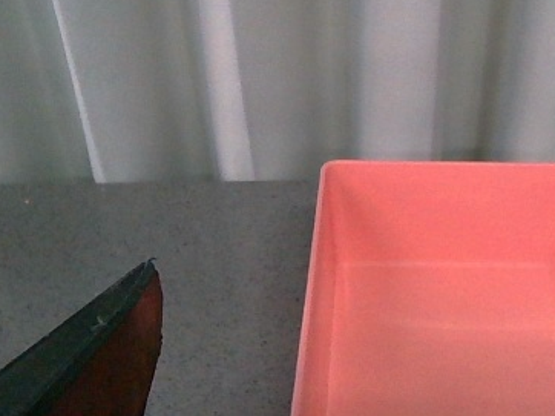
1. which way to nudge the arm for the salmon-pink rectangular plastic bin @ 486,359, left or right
right
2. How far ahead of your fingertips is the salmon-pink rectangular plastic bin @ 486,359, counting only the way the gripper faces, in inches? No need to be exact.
9 in
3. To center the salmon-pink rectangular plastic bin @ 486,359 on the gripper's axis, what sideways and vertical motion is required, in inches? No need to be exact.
right 4 in, down 12 in
